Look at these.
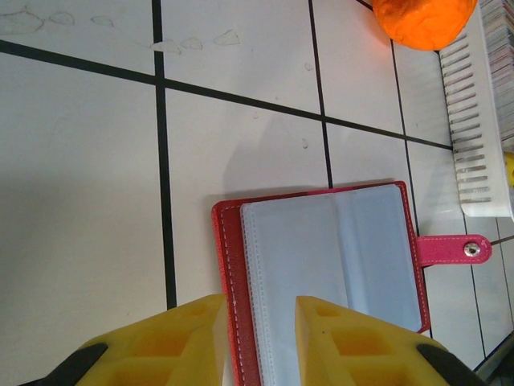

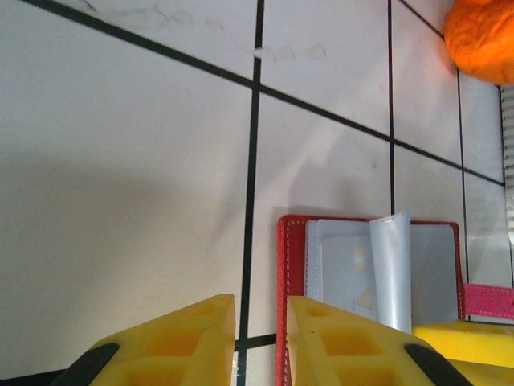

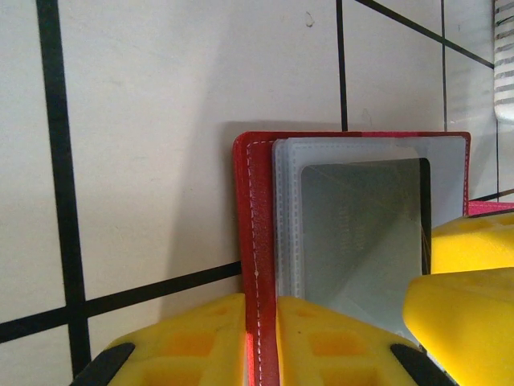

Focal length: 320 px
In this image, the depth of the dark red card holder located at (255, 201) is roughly 9.1 cm.
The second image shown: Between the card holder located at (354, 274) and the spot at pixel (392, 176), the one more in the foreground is the card holder located at (354, 274).
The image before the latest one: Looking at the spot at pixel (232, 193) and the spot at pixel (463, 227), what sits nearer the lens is the spot at pixel (232, 193).
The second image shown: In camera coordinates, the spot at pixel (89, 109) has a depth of 9.2 cm.
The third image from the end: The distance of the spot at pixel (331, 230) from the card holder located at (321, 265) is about 2.1 cm.
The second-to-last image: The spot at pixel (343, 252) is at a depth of 14.1 cm.
